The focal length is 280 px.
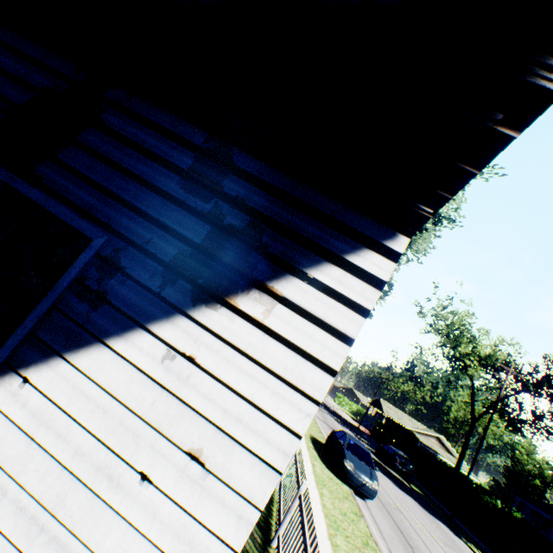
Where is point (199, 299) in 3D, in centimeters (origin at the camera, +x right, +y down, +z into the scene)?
(-56, 17, 201)

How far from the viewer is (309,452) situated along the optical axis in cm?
1323

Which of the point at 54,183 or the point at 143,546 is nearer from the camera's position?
the point at 143,546

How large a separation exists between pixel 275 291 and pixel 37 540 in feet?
6.74

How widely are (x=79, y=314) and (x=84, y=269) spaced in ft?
1.15

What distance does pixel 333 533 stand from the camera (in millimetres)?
7297

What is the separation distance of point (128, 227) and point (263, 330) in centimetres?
135

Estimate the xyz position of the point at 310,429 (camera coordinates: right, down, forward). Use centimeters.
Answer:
(232, 1038, 1883)

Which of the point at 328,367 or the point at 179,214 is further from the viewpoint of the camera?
the point at 179,214

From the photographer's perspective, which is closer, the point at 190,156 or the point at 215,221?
the point at 215,221

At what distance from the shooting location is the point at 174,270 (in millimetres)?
2074

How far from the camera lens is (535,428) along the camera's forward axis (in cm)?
2725

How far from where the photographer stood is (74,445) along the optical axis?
5.80 ft

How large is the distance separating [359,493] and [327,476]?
242 cm

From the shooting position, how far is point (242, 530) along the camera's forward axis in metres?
1.62

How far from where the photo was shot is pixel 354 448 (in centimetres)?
1352

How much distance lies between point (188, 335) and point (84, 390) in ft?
2.51

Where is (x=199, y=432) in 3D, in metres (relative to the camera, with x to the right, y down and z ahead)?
(-0.49, 1.00, 1.77)

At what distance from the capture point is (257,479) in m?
1.69

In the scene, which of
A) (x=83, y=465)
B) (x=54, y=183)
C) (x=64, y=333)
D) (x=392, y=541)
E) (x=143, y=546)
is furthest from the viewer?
(x=392, y=541)

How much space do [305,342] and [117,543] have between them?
161 centimetres

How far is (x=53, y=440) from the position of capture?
1.78 metres

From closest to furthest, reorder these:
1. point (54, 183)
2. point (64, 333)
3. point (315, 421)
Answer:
point (64, 333) → point (54, 183) → point (315, 421)
